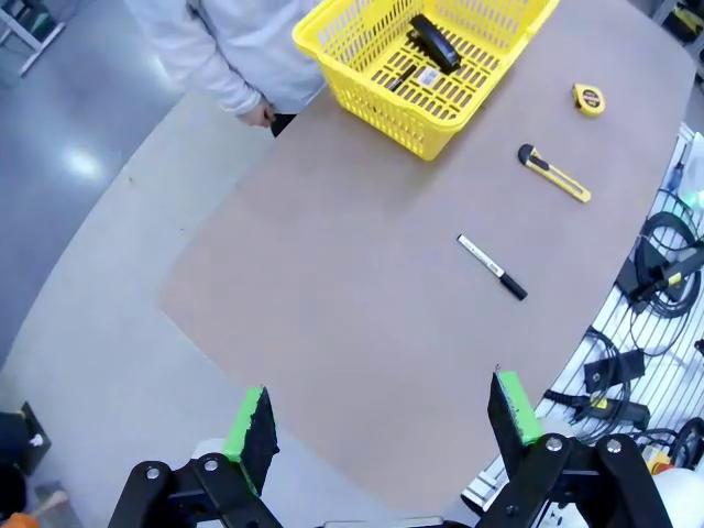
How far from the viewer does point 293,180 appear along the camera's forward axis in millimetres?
628

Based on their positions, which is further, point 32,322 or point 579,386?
point 32,322

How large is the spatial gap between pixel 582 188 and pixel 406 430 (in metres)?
0.48

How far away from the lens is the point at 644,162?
0.58 meters

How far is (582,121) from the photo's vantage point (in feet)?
1.98

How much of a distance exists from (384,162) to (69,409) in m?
1.86

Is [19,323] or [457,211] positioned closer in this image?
[457,211]

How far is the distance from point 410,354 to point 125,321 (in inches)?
56.35

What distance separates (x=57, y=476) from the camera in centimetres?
144.4

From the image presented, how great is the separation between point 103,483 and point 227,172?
156.4 cm

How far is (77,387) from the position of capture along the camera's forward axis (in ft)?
4.93

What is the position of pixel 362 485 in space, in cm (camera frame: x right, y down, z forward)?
(1.7, 32.8, 54.4)

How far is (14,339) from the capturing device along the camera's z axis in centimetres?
158.0

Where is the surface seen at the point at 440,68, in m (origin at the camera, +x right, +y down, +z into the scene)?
(0.157, -0.354, 0.631)

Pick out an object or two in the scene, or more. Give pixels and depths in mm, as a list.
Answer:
- pen [402, 77]: 633 mm

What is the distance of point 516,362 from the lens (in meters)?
0.56

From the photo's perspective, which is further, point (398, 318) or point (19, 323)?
point (19, 323)

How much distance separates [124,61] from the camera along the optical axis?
5.860 ft
